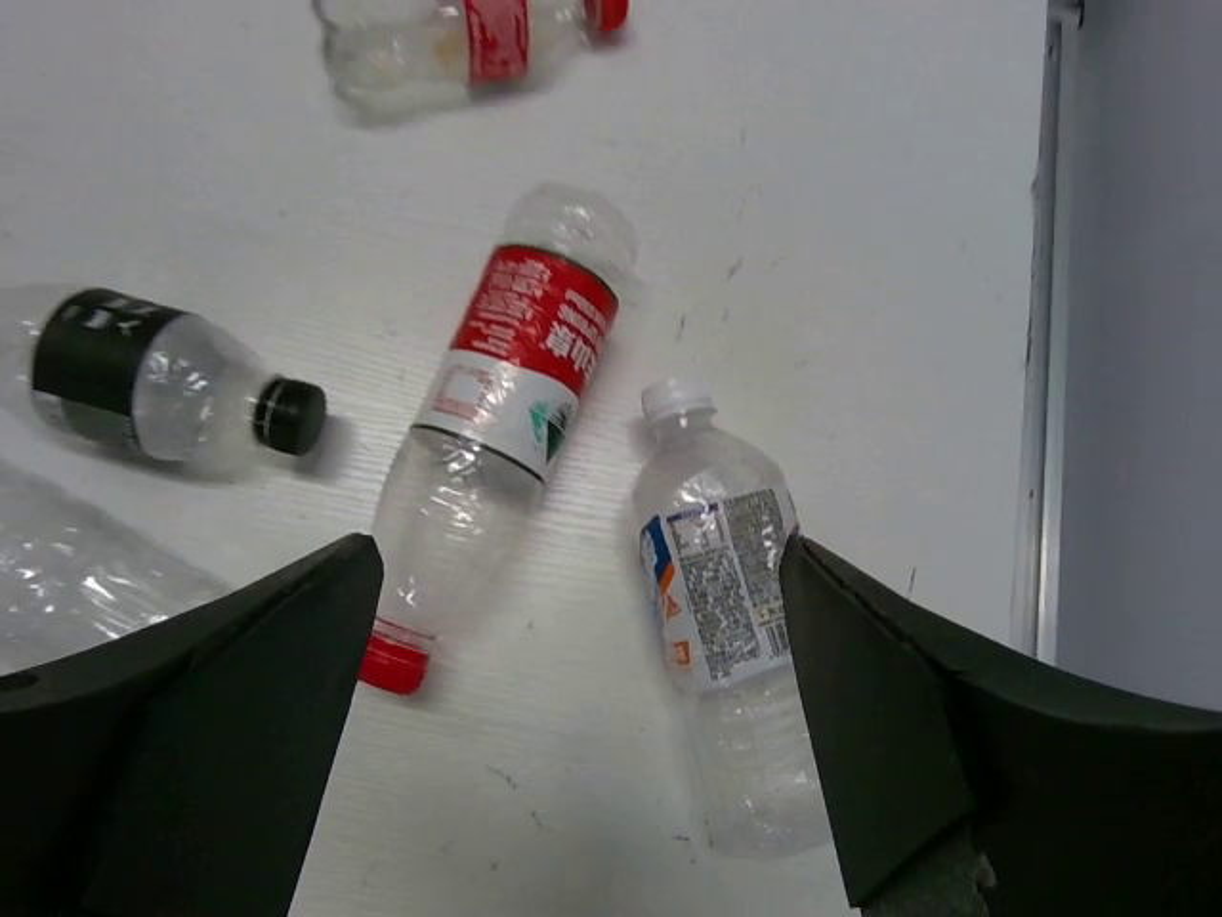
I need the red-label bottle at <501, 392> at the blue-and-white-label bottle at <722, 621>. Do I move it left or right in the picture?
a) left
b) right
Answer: b
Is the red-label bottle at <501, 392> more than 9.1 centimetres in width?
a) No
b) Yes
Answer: a
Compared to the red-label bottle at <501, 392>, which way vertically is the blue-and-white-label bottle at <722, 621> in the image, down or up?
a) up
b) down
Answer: b
